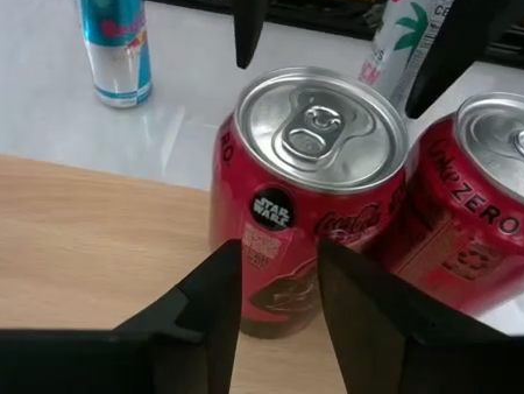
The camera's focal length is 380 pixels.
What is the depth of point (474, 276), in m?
0.13
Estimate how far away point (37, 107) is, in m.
0.34
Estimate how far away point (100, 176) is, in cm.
24.4
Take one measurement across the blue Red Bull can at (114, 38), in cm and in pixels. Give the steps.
True span ≈ 4.8 cm
Opposite edges: (85, 42), (146, 35)
Span in pixels = √((146 - 85)² + (42 - 35)²) = 61 px
